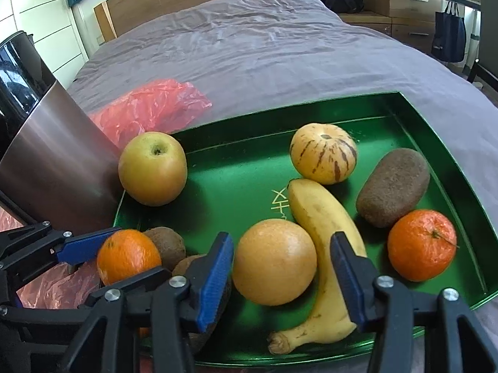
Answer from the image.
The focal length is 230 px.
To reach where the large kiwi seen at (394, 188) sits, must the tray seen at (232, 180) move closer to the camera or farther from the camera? closer
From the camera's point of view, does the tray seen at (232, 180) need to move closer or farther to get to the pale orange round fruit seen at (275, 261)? closer
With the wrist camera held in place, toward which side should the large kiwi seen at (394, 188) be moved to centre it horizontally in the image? left
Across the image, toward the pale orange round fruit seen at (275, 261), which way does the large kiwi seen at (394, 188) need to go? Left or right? left
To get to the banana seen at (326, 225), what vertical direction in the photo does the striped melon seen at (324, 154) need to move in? down
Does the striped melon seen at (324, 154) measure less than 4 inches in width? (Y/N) Y
